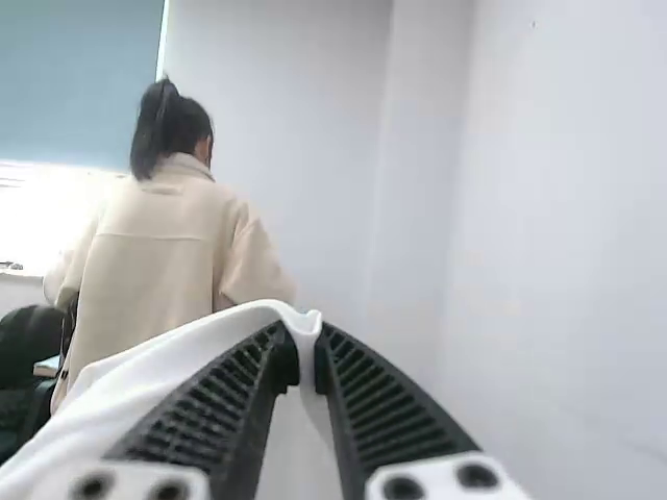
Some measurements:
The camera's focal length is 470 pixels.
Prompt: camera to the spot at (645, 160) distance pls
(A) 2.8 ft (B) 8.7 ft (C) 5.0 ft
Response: A

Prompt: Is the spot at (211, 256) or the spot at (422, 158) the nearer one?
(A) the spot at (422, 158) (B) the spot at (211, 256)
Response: B

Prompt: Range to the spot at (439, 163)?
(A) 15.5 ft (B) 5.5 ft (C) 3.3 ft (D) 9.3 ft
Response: B

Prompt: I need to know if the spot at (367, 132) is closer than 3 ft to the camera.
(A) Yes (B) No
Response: B

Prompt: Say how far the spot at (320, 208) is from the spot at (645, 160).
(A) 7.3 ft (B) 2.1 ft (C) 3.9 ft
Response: C

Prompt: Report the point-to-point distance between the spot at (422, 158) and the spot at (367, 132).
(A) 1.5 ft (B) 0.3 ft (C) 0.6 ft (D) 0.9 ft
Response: D

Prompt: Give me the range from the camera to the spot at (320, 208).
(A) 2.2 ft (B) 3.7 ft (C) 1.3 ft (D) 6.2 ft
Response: D

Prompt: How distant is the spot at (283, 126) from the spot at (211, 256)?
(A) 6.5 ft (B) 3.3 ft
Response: B

